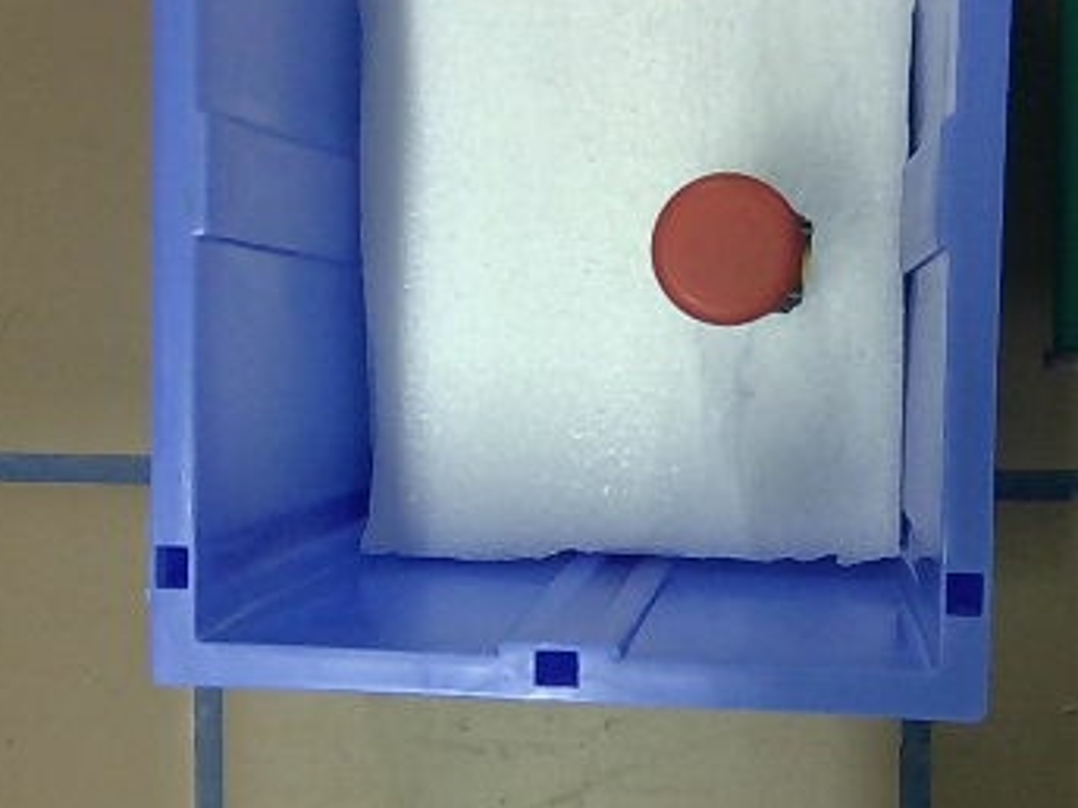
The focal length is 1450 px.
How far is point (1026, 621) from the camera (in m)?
0.469
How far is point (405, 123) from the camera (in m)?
0.448
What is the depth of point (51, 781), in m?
0.504
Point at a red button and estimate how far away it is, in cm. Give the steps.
Position in the image: (728, 233)
Endpoints: (653, 248), (806, 248)
Apparent size = 806 - 653 = 153 px
Actual size ≈ 3.8 cm
Depth = focal length × actual size / apparent size = 1450 × 3.8 / 153 = 36.0 cm
